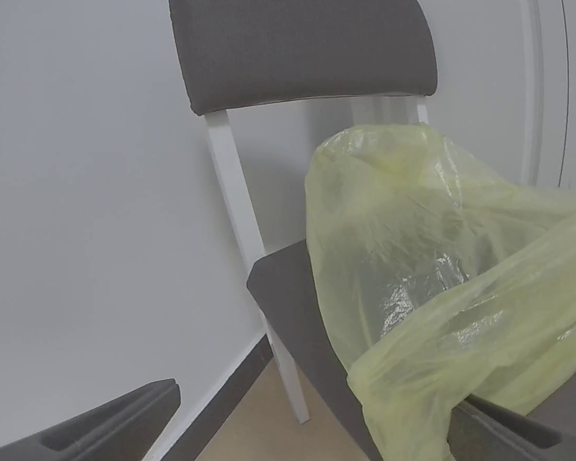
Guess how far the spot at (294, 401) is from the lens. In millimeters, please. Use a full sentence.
The distance from the camera to the spot at (294, 401) is 476 millimeters.

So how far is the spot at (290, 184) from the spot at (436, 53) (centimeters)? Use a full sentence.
In the real scene, the spot at (290, 184) and the spot at (436, 53) are separated by 43.3 centimeters, point to point.

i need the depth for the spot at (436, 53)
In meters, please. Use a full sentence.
The spot at (436, 53) is at a depth of 0.379 meters.

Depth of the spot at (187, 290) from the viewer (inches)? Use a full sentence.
The estimated depth of the spot at (187, 290) from the camera is 19.1 inches.

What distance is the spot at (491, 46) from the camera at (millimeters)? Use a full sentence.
Along the camera's viewing axis, the spot at (491, 46) is 323 millimeters out.

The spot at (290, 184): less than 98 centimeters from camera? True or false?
true

